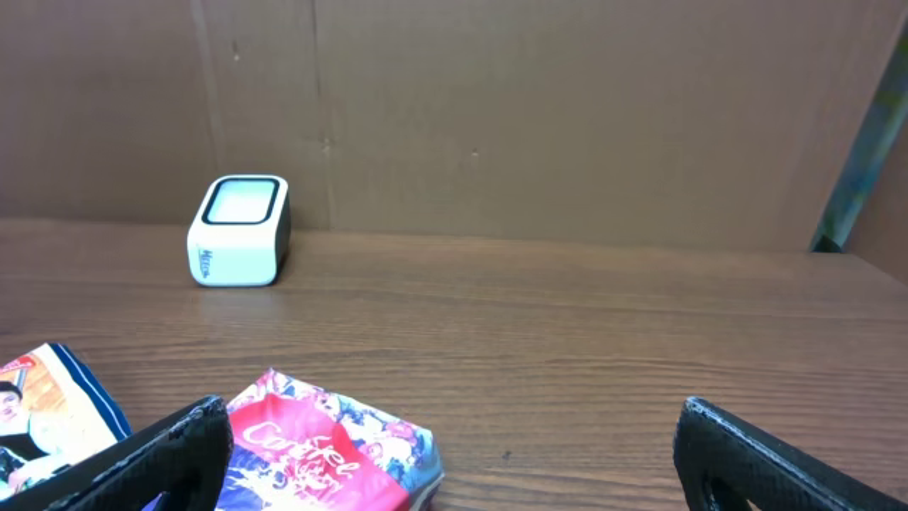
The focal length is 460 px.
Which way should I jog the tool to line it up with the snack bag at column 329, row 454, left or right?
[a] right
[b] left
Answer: [b] left
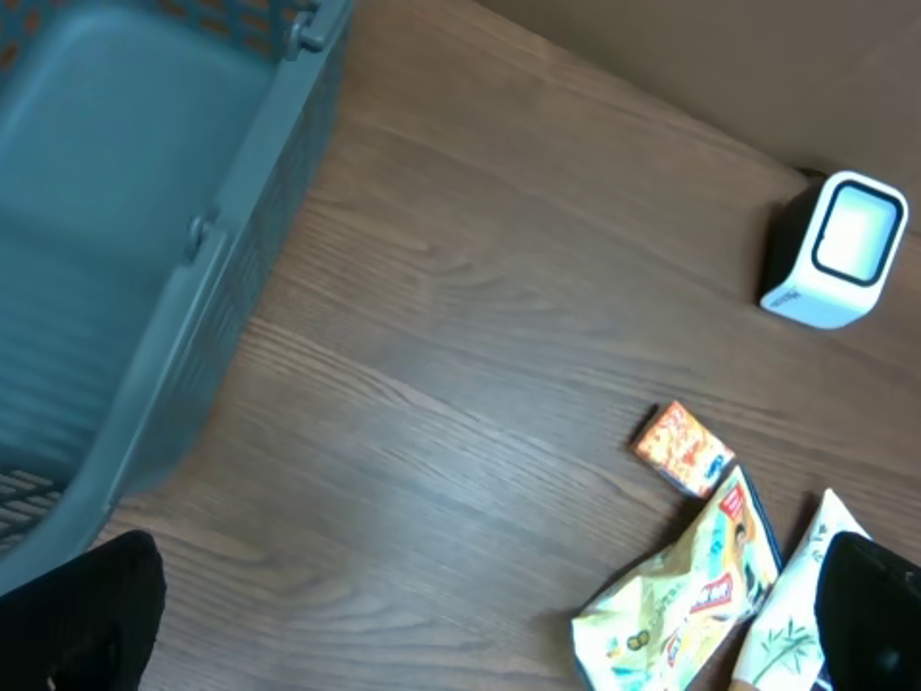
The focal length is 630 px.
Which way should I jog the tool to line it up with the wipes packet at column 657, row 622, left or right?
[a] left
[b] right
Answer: [b] right
